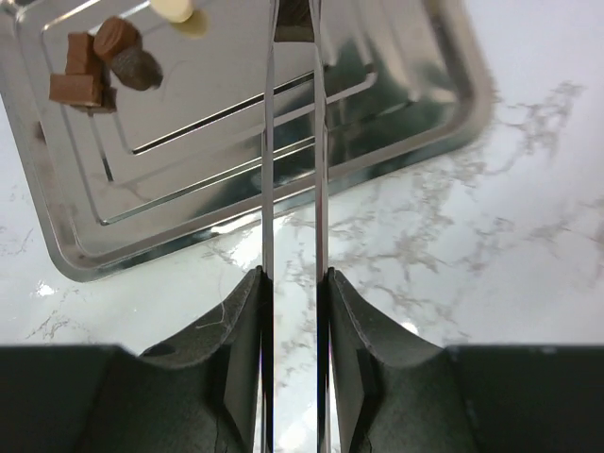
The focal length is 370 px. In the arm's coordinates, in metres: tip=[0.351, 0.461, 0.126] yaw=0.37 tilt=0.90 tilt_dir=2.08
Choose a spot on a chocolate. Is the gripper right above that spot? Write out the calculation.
Chocolate: pixel (118, 35)
Going straight down, the gripper lands at: (324, 260)
Gap right in the image ≈ -0.154 m
Gap up in the image ≈ 0.170 m
Image right, in the arm's axes = (cos(yaw), sin(yaw)) = (cos(0.37), sin(0.37)) = (0.932, 0.362)
Image up, in the arm's axes = (-sin(yaw), cos(yaw)) = (-0.362, 0.932)
Move = gap right × image right + gap up × image up = -0.154 × (0.932, 0.362) + 0.170 × (-0.362, 0.932) = (-0.205, 0.103) m
Goal = tip + move = (0.351, 0.461) + (-0.205, 0.103) = (0.146, 0.564) m
Distance to move = √((-0.205)² + 0.103²) = 0.229 m
Lined up (within 0.02 m)? 0.229 ≥ 0.02, so no
